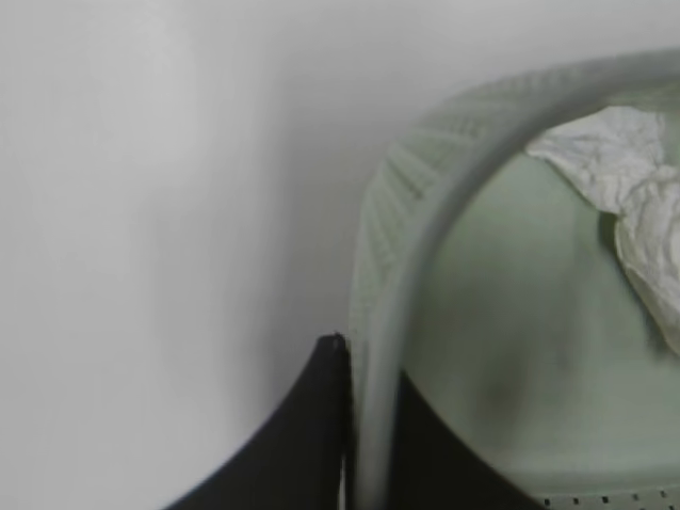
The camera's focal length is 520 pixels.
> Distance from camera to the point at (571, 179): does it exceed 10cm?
Yes
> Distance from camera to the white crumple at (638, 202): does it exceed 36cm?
No
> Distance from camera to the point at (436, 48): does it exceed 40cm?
No
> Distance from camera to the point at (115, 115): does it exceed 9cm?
Yes
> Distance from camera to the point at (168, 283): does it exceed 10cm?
Yes
